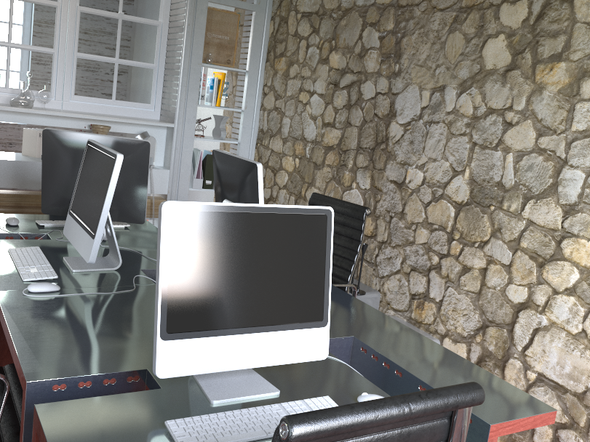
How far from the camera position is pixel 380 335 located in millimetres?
2223

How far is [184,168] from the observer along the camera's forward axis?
4951mm

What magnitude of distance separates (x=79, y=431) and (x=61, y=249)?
1.53 m

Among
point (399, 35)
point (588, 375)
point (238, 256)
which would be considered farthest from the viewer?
point (399, 35)

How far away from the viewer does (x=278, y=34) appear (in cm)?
491

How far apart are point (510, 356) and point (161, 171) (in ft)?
9.70

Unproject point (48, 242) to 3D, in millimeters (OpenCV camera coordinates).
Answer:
(-1087, 94, 2887)

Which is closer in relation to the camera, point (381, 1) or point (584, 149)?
point (584, 149)

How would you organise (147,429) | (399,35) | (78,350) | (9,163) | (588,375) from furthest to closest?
(9,163), (399,35), (588,375), (78,350), (147,429)

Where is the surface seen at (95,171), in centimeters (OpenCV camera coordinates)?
(-78, -19, 254)

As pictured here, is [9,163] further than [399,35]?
Yes

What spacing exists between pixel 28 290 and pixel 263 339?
3.32ft

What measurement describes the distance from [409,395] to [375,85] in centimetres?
301

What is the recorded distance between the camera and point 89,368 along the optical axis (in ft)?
5.60

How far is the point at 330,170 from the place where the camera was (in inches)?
167

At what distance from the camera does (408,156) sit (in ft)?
11.7

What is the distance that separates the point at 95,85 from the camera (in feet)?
15.9

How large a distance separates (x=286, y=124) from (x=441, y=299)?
2.00 m

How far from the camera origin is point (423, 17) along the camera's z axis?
11.5 feet

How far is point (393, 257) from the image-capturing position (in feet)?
12.1

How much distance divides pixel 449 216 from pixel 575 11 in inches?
44.8

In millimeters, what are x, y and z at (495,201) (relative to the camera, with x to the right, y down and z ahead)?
(954, -95, 3036)

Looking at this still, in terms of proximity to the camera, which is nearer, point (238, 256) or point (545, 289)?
point (238, 256)
